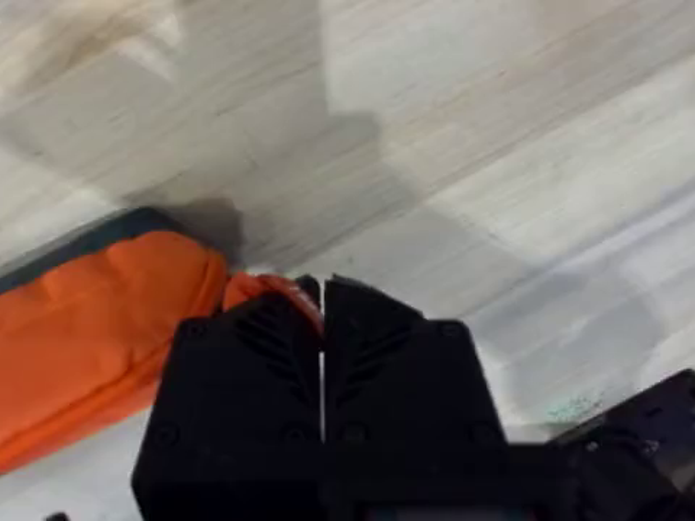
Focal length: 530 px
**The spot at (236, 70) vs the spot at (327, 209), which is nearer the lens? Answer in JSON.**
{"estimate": "spot at (236, 70)"}

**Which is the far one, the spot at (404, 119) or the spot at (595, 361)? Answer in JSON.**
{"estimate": "spot at (595, 361)"}

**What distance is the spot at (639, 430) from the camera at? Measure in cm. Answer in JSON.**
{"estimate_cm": 42.2}

